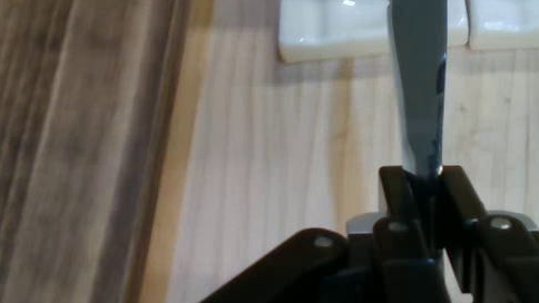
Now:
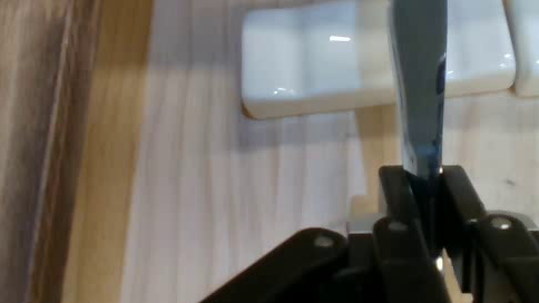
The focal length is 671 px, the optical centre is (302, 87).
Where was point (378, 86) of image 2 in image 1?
[374, 37]
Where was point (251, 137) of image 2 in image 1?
[282, 75]
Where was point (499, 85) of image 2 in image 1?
[457, 41]
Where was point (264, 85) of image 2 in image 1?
[295, 34]
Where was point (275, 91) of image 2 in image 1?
[302, 39]
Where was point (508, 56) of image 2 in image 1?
[463, 19]
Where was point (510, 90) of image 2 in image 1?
[465, 46]
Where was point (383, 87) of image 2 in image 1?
[378, 38]
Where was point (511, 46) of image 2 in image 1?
[466, 12]
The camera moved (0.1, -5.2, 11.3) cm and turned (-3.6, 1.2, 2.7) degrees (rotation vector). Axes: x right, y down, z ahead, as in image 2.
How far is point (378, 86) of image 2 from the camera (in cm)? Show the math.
In image 1: (374, 37)
Lens distortion: small
Without the rotation = (374, 37) rotated by (3.6, -1.2, -2.7) degrees = (357, -9)
Parallax in y = -9 - 86 = -95 px
Pixels from centre = -9 - 87 = -96 px
Depth = (focal length × move down - pixels from centre × move ahead) / parallax = (671 × (-5.2) - (-96) × 11.3) / (-95) = (-3489.2 - (-1084.8)) / (-95) = -2404.4 / (-95) = 25.3 cm
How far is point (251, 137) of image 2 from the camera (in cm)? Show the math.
In image 1: (282, 75)
Lens distortion: small
Without the rotation = (282, 75) rotated by (3.6, -1.2, -2.7) degrees = (266, 34)
Parallax in y = 34 - 137 = -103 px
Pixels from centre = 34 - 87 = -53 px
Depth = (focal length × move down - pixels from centre × move ahead) / parallax = (671 × (-5.2) - (-53) × 11.3) / (-103) = (-3489.2 - (-598.9)) / (-103) = -2890.3 / (-103) = 28.1 cm
